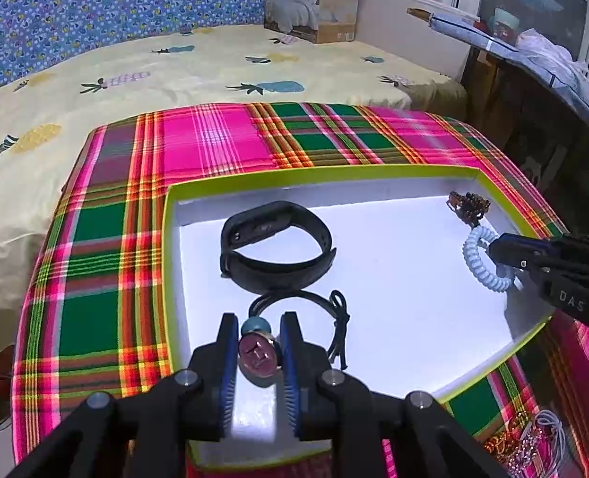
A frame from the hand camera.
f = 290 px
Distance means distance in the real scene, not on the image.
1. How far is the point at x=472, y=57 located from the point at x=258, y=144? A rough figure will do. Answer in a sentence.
The distance from the point at x=472, y=57 to the point at x=258, y=144 is 123 cm.
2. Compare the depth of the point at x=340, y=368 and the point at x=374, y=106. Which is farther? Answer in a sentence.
Of the pair the point at x=340, y=368 and the point at x=374, y=106, the one farther out is the point at x=374, y=106.
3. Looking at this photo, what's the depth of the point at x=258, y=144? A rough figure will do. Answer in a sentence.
Looking through the camera, the point at x=258, y=144 is about 26 cm away.
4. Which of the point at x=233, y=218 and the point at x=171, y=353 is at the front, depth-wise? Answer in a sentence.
In this photo, of the point at x=233, y=218 and the point at x=171, y=353, the one closer to the camera is the point at x=171, y=353.
